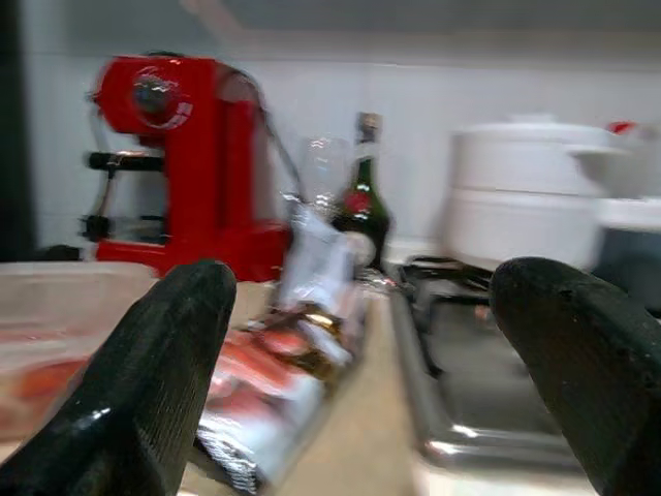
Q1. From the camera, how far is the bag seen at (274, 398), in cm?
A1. 21.2 cm.

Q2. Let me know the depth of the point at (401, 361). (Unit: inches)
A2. 12.9 in.

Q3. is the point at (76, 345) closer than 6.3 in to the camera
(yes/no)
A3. No.

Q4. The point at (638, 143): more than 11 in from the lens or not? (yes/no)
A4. Yes.

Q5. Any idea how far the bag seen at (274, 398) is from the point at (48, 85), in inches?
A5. 33.5 in.

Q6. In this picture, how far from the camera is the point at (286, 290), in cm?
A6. 31.0 cm.

